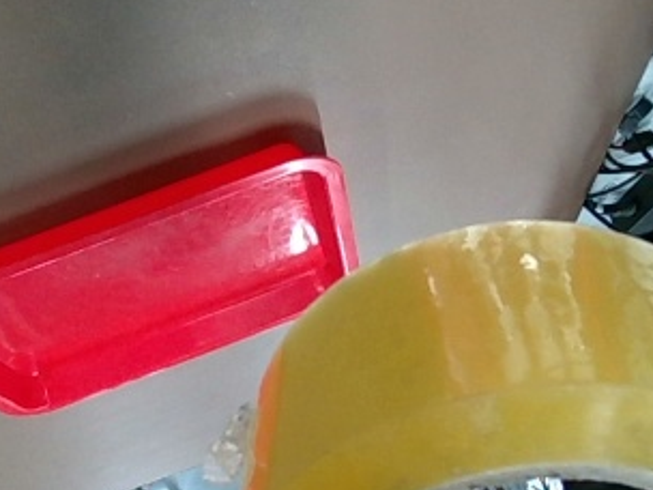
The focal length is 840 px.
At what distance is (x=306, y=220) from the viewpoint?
26.35 inches

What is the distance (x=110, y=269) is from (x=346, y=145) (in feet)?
0.665

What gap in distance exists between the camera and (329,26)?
480 millimetres

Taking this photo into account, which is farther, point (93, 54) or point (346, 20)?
point (346, 20)

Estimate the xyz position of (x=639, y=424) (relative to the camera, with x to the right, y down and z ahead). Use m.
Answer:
(0.041, 0.024, 0.108)

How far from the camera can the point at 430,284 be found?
0.128 metres

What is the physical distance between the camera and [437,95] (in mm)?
584

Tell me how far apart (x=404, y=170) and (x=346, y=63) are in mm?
165

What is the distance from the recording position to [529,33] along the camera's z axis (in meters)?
0.556

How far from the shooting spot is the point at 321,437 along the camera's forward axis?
0.117 metres

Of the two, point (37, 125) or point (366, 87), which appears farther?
point (366, 87)

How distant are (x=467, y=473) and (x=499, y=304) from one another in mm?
24

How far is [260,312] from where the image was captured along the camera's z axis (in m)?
0.761

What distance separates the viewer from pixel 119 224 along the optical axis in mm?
550

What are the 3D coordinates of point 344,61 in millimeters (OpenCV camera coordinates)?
(11, -112, 513)

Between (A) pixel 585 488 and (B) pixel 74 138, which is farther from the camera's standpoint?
(B) pixel 74 138

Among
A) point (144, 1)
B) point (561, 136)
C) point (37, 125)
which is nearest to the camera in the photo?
point (144, 1)

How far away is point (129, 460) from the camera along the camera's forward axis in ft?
3.639

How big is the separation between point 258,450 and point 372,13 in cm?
38.9

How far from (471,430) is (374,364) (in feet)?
0.060

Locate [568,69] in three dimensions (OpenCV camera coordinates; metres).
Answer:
(0.178, -0.128, 0.613)

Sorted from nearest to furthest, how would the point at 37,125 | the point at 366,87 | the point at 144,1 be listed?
the point at 144,1 < the point at 37,125 < the point at 366,87

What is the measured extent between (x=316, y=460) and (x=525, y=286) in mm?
39
